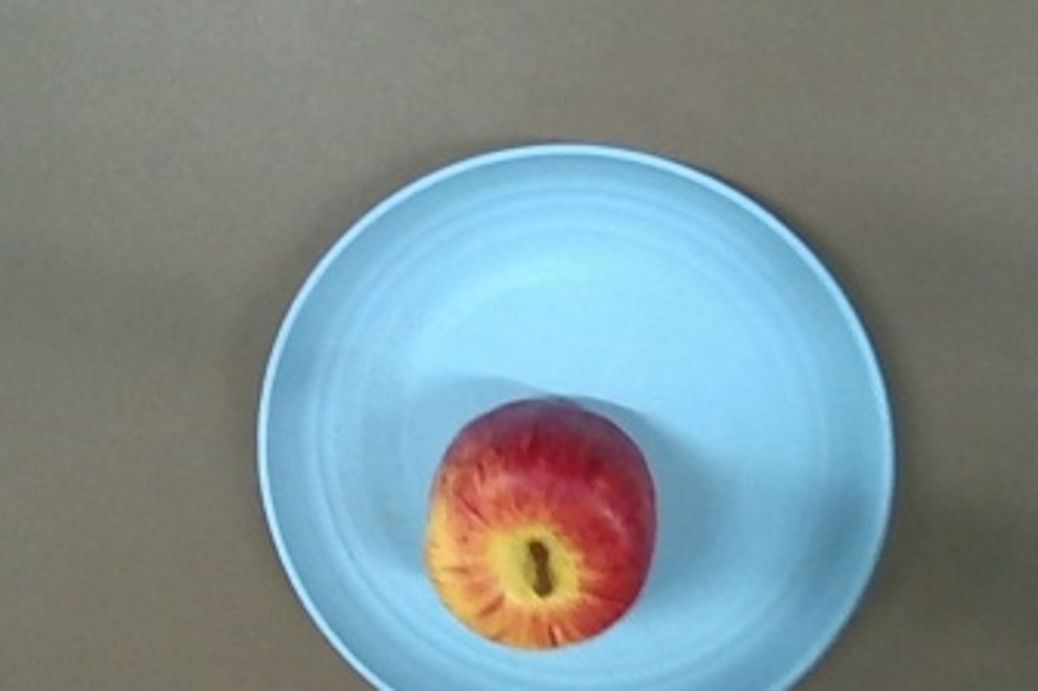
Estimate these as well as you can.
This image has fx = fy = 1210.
What are the camera-frame x, y, z coordinates of the apple, in centimetres? The axes are x right, y down, z forward. (0.6, 5.2, 33.6)
